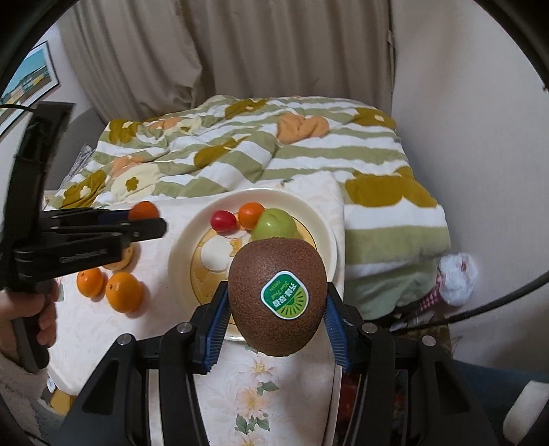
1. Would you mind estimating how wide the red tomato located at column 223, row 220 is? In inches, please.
1.4
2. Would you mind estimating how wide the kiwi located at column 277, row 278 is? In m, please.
0.047
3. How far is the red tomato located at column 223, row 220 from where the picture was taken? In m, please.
0.272
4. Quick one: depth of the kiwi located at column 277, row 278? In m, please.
0.092
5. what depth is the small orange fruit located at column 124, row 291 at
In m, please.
0.214
